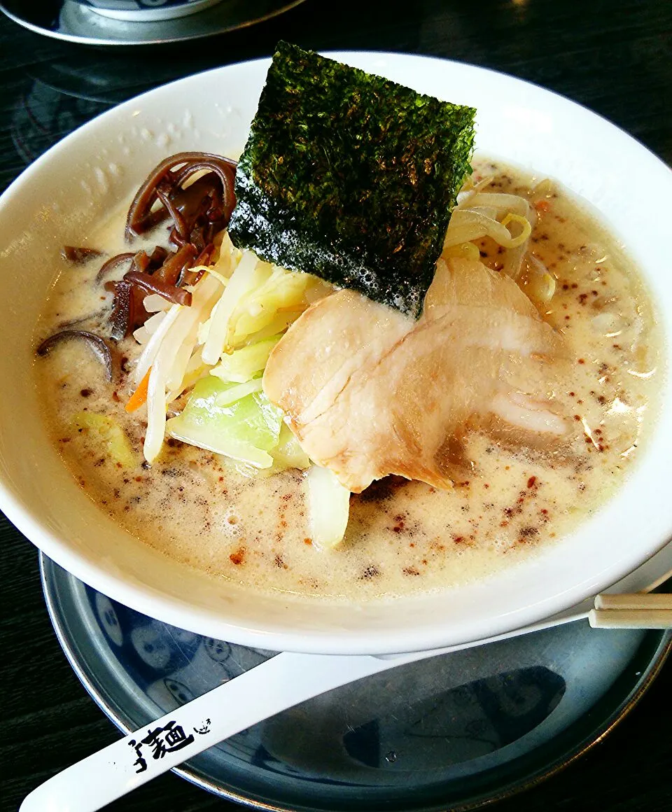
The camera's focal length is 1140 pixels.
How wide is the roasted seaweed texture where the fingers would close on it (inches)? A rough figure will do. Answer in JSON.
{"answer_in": 3}
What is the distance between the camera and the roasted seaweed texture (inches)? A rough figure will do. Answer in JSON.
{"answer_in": 12}
